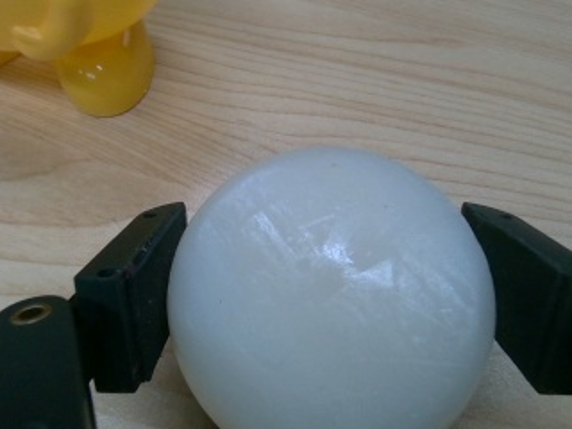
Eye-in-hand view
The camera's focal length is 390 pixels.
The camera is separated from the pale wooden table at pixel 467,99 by 141 mm.
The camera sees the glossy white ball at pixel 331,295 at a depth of 65 mm.
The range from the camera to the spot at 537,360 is 71 mm.
